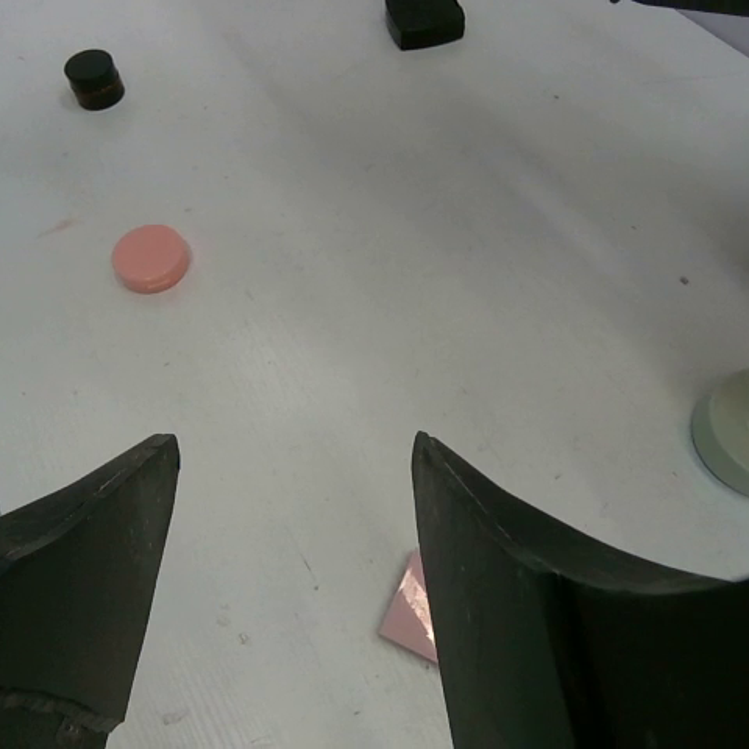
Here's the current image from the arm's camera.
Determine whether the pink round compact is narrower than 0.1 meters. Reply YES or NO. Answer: YES
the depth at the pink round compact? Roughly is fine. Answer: 0.46 meters
